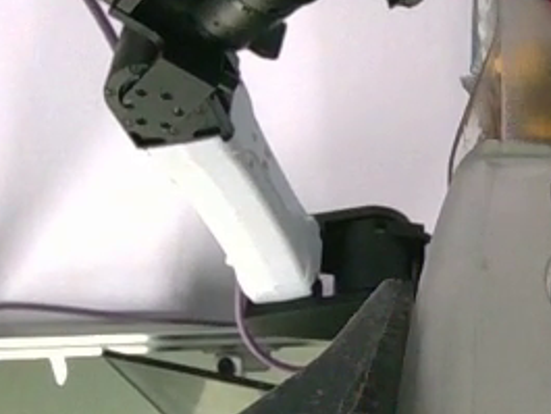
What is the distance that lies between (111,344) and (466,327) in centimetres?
107.3

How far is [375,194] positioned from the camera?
3.487ft

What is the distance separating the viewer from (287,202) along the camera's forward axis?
0.637 metres

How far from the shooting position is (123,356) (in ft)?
3.771

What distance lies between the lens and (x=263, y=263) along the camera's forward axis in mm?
661

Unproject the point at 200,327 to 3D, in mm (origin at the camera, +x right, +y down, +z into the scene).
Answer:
(-85, 148, 1162)

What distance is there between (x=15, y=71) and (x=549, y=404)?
3.211ft

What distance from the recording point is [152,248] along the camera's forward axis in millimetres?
1141

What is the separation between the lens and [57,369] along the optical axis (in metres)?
1.217

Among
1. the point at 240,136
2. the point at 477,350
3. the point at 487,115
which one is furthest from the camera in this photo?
the point at 240,136

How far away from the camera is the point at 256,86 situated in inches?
39.62

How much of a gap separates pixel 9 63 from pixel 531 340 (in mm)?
968

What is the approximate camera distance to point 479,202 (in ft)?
0.489

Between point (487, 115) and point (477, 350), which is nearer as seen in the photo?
point (477, 350)

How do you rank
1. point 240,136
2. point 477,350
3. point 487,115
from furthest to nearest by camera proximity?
1. point 240,136
2. point 487,115
3. point 477,350

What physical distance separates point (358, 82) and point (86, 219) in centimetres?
36.7

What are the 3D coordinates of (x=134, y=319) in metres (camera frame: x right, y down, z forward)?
(-0.166, 0.138, 1.185)

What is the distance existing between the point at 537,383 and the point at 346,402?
0.036 meters

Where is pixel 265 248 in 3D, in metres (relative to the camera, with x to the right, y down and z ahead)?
(-0.004, 0.029, 0.650)

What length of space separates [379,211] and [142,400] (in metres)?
0.595

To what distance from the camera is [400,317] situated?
0.117 metres

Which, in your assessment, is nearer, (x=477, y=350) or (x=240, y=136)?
(x=477, y=350)
